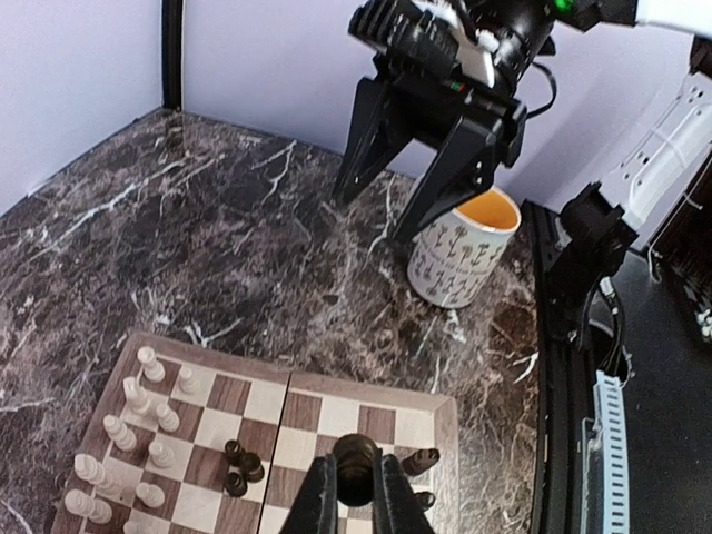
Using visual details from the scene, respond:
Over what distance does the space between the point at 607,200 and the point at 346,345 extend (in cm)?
33.1

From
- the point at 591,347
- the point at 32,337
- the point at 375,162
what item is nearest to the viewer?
the point at 375,162

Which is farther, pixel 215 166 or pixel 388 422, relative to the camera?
pixel 215 166

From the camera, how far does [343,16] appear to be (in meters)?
0.522

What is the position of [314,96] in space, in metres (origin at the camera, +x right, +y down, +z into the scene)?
(-0.057, -0.304, 0.627)

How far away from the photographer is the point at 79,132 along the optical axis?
0.502 metres

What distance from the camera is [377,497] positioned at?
71mm

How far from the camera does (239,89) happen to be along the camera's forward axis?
0.660 m

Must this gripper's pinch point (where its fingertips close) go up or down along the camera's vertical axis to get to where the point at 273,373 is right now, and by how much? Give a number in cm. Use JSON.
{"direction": "down", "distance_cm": 2.9}

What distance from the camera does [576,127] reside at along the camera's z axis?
519 mm

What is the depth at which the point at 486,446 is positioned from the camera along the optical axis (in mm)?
304

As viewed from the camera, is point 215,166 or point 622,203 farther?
point 215,166

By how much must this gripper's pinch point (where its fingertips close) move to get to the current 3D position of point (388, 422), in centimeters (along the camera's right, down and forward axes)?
(3.1, 6.7, 19.1)

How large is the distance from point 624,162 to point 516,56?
260mm

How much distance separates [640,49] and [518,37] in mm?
438

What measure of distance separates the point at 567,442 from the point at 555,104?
489 mm

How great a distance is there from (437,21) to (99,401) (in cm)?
35.2

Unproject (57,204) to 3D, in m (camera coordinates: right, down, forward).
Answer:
(-0.394, -0.088, 0.412)

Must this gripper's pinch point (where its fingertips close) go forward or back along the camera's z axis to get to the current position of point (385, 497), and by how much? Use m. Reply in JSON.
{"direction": "back", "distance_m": 0.022}

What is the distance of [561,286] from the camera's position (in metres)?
0.438

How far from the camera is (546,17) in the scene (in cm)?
19.9

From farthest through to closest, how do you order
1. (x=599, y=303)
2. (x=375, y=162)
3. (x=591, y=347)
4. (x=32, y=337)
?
(x=599, y=303) → (x=591, y=347) → (x=32, y=337) → (x=375, y=162)

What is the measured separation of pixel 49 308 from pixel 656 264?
0.940 m

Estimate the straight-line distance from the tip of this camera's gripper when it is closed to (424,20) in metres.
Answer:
0.157

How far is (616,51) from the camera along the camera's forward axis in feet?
1.359

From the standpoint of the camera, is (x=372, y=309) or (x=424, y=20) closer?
(x=424, y=20)

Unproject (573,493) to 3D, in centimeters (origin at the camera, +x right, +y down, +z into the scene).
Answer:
(21.5, 21.3, 27.5)
